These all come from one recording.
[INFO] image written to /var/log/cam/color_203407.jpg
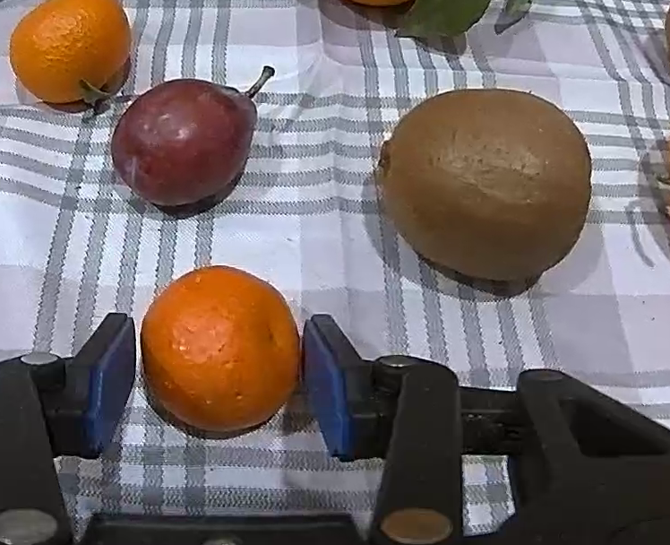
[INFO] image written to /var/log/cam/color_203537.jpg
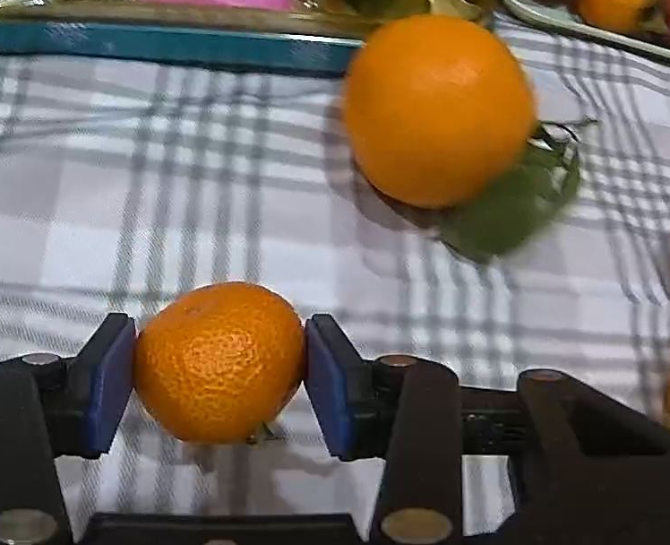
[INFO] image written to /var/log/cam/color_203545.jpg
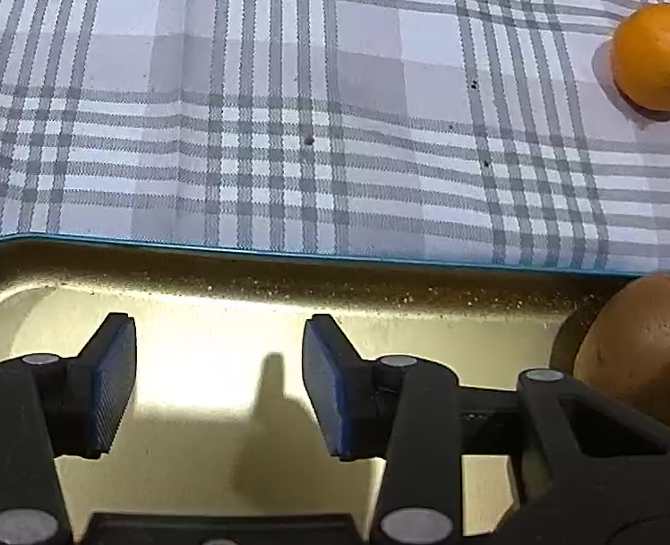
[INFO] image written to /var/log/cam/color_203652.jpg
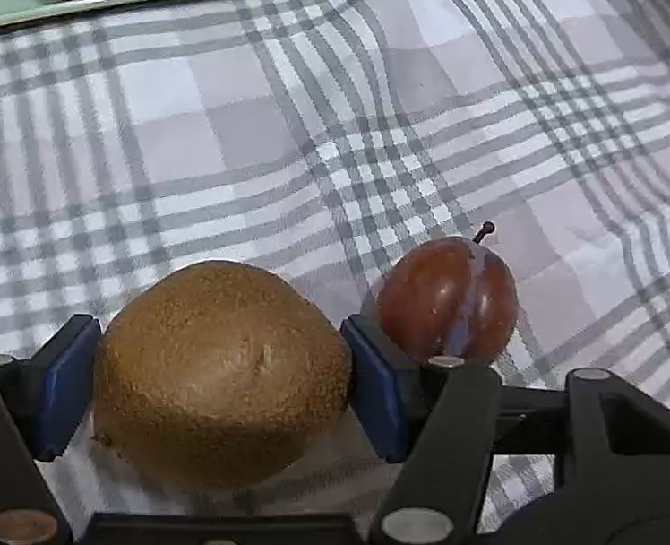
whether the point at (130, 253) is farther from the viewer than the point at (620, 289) no
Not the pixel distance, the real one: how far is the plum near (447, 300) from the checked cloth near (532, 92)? approx. 4.6 in
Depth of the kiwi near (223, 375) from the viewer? approx. 4.8 in
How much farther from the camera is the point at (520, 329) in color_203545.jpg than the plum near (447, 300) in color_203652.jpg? 2.6 in
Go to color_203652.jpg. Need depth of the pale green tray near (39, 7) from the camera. approx. 8.1 in
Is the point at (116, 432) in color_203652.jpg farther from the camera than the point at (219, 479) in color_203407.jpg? no
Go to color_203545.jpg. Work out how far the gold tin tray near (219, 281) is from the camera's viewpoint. approx. 8.6 in
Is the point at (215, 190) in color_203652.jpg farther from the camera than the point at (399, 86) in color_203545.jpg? no
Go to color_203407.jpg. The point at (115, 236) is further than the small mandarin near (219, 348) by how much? approx. 1.7 in
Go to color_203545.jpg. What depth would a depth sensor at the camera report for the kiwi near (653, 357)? approx. 7.9 in
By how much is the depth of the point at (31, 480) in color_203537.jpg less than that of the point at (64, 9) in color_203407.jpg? 4.6 in
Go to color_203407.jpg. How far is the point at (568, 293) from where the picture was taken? approx. 7.5 in
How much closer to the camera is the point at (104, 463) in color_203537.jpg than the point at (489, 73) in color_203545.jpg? 2.8 in
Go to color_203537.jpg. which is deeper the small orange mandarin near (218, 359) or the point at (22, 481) the small orange mandarin near (218, 359)
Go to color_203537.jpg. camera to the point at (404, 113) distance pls approx. 8.2 in
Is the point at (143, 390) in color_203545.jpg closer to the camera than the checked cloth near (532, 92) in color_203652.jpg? yes
